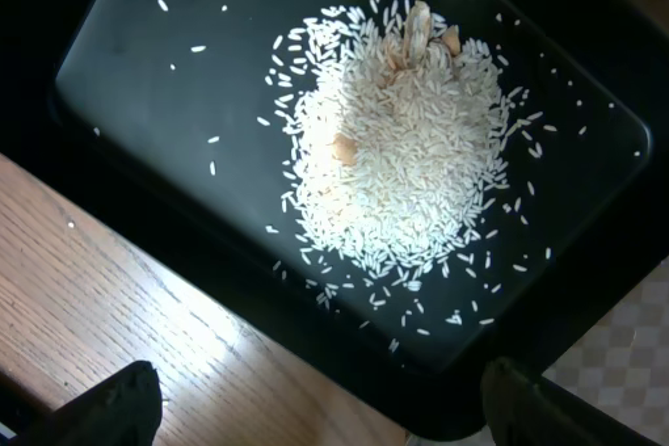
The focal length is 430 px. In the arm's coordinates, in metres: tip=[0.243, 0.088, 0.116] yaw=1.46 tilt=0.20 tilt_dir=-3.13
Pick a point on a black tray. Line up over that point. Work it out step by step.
Black tray: at (643, 206)
Spot straight below the gripper: (323, 235)
Offset right in the picture ≈ 0.147 m
Offset up in the picture ≈ 0.020 m
Picture right, in the arm's axes = (cos(yaw), sin(yaw)) = (cos(1.46), sin(1.46)) = (0.111, 0.994)
Picture up, in the arm's axes = (-sin(yaw), cos(yaw)) = (-0.994, 0.111)
Move = offset right · picture right + offset up · picture up = 0.147 · (0.111, 0.994) + 0.020 · (-0.994, 0.111) = (-0.004, 0.148) m
Target = tip + move = (0.243, 0.088) + (-0.004, 0.148) = (0.239, 0.236) m
Length of the move = √((-0.004)² + 0.148²) = 0.148 m
Lined up before the move (within 0.02 m)? 0.148 ≥ 0.02, so no
